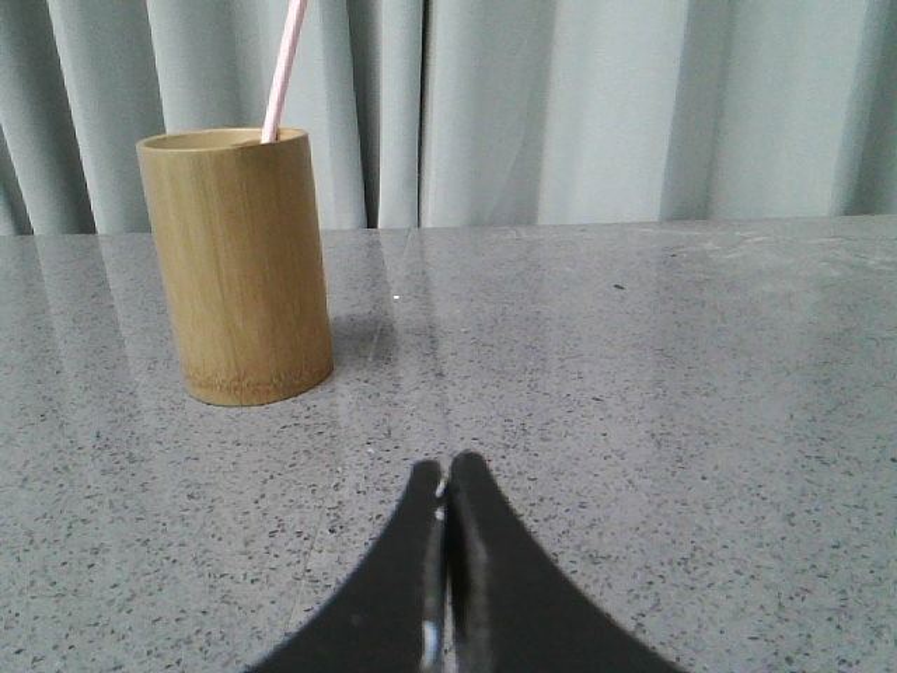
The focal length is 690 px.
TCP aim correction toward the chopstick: 0.091 metres to the left / 0.065 metres up
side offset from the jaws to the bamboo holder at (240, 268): 0.099 metres to the left
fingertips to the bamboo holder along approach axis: 0.210 metres
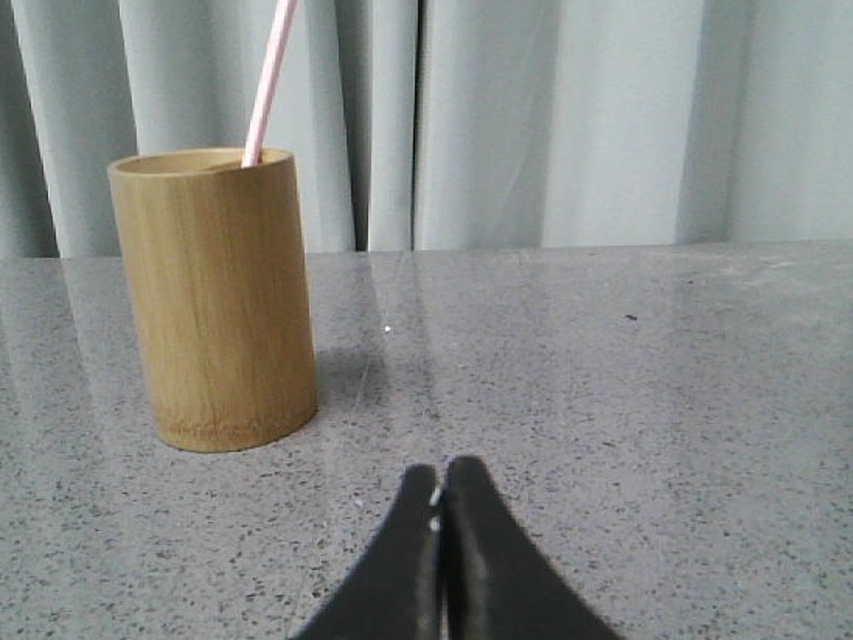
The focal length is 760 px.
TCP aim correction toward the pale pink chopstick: 0.090 metres to the left / 0.049 metres up
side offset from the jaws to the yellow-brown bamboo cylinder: 0.101 metres to the left
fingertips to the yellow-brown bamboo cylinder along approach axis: 0.209 metres
